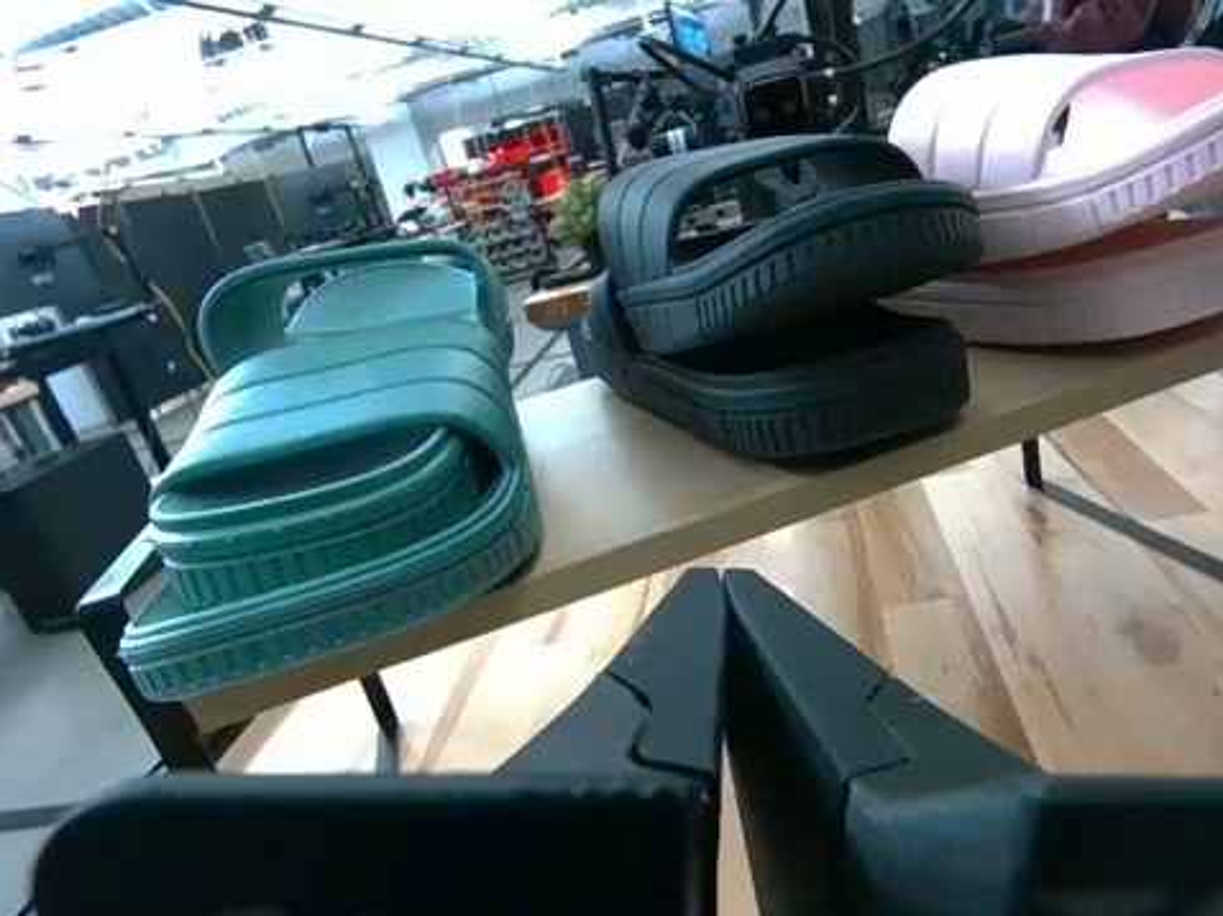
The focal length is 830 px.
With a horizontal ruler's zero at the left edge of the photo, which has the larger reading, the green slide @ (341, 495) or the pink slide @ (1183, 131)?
the pink slide
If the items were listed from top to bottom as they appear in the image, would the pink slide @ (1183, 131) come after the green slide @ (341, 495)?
no
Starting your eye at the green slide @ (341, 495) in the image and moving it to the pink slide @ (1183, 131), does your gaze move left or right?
right
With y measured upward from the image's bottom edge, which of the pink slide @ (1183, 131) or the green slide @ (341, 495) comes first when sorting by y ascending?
the green slide
